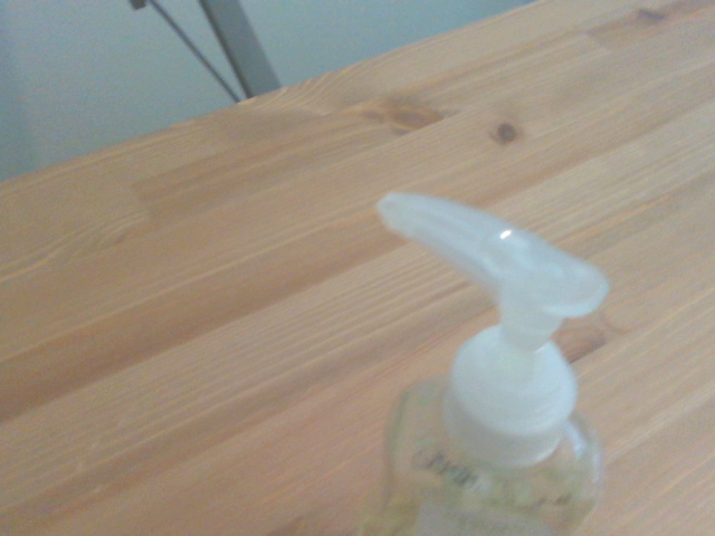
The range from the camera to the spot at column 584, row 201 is 390 mm.
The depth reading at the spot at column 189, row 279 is 348 mm.
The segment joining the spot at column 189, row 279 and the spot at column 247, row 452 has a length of 105 mm.
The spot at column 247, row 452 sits 284 mm from the camera.
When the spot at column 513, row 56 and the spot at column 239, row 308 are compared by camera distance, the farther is the spot at column 513, row 56.
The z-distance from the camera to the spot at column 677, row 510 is 266 mm.
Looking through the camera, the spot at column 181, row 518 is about 266 mm away.
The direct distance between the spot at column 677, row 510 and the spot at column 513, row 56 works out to 341 mm.
